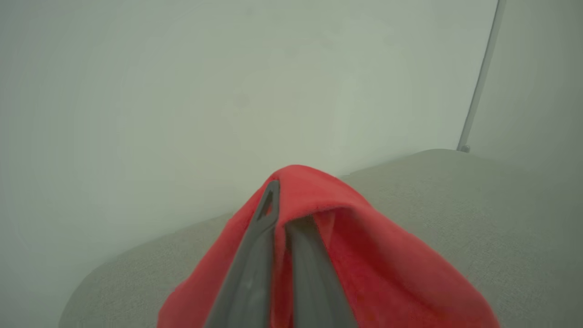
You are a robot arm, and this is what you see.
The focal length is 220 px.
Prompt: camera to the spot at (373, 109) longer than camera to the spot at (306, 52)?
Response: yes

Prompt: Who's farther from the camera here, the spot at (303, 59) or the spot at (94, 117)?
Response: spot at (303, 59)

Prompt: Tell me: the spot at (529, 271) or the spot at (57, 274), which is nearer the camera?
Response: spot at (529, 271)

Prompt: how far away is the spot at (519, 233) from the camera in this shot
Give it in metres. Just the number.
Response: 0.315

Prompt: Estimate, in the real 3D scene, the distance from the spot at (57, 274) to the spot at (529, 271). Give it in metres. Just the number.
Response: 0.686

